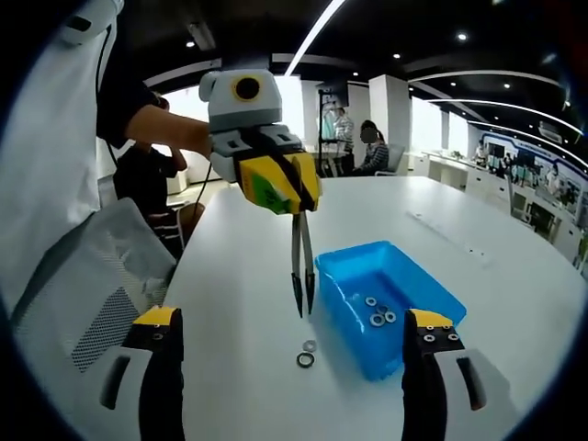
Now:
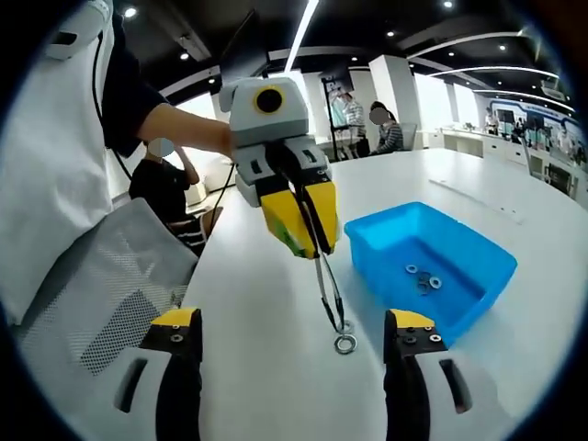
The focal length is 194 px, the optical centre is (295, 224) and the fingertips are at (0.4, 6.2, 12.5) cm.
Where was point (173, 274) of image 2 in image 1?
[153, 275]
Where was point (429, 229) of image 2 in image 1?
[392, 266]
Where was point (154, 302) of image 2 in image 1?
[136, 303]
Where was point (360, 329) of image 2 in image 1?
[319, 348]
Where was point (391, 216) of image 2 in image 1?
[359, 253]
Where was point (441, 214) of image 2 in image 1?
[405, 256]
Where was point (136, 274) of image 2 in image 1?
[120, 273]
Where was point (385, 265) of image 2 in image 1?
[347, 296]
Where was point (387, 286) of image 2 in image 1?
[346, 315]
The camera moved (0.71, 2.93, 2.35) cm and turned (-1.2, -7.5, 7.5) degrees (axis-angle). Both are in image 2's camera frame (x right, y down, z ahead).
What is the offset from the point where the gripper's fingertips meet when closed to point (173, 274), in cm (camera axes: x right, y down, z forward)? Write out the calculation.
Same point in image 1: (153, 275)
Lens distortion: too large to triangulate
Estimated depth ~ 26.4 cm
Right of the camera ~ -20.0 cm
Down from the camera ~ 8.1 cm
Offset = (right, down, depth) - fingertips = (-20.0, 8.1, 26.4) - (0.4, 6.2, 12.5) = (-20.4, 1.9, 13.9) cm
Would the fingertips close on that exact spot? no
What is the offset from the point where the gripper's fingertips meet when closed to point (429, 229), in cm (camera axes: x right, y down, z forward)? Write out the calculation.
Same point in image 1: (392, 266)
Lens distortion: too large to triangulate
Estimated depth ~ 20.8 cm
Right of the camera ~ 17.3 cm
Down from the camera ~ 0.6 cm
Offset = (right, down, depth) - fingertips = (17.3, 0.6, 20.8) - (0.4, 6.2, 12.5) = (16.9, -5.6, 8.3) cm
Would the fingertips close on that exact spot? no
